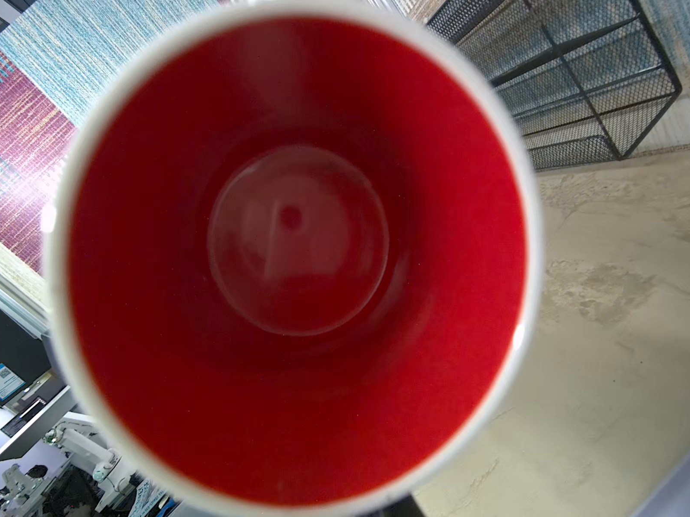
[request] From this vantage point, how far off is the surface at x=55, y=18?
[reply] 0.538 meters
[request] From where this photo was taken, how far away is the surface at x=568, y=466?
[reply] 0.286 meters
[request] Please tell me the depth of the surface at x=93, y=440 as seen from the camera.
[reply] 1.047 meters
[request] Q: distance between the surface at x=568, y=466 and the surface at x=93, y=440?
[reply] 1.460 meters
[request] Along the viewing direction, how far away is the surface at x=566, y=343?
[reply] 0.367 meters
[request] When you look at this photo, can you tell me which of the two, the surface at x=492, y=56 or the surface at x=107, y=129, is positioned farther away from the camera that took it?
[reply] The surface at x=492, y=56
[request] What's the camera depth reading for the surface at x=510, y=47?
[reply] 0.550 meters
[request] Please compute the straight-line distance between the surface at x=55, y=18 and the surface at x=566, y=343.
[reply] 1.017 meters
